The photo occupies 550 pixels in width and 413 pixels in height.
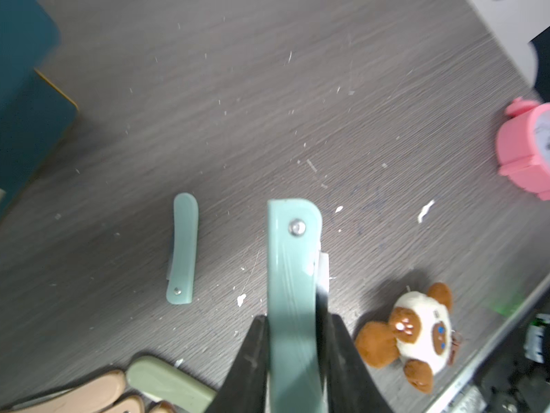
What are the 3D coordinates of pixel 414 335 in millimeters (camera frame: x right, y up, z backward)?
(133, -115, -213)

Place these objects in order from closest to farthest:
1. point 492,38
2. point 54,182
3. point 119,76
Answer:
point 54,182 → point 119,76 → point 492,38

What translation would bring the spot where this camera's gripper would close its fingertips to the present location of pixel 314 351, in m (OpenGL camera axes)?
(0.006, -0.001, 0.013)

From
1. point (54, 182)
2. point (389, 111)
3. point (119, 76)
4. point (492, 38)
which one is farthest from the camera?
point (492, 38)

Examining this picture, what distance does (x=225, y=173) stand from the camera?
26.1 centimetres

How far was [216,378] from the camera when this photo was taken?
22.6 centimetres

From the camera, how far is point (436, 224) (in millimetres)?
280

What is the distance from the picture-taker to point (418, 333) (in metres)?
0.21

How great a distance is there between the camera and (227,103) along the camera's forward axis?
0.28 metres

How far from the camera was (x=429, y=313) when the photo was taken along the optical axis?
221 millimetres

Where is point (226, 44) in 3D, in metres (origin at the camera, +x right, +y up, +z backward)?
(-0.060, 0.192, -0.292)

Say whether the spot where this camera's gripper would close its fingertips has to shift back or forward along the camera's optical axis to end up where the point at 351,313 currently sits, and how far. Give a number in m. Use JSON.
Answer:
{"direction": "forward", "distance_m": 0.152}

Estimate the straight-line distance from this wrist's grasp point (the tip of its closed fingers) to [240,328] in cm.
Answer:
15.8

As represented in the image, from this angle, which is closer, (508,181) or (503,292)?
(503,292)

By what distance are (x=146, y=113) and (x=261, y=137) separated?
127mm

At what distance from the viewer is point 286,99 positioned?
287 millimetres

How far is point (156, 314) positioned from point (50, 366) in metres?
0.09

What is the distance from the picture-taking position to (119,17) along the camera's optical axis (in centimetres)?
28.2

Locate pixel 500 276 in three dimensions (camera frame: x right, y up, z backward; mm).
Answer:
(291, -85, -277)

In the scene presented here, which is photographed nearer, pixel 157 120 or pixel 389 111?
pixel 157 120

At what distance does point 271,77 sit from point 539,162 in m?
0.36

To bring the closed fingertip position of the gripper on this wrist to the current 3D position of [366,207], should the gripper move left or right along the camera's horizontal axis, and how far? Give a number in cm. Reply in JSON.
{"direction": "right", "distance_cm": 10.5}

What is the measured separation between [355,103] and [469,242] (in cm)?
22.5

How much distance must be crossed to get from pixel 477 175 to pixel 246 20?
375 millimetres

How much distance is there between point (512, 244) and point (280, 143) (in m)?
0.34

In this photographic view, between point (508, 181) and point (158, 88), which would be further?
point (508, 181)

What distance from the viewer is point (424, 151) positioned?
0.30 meters
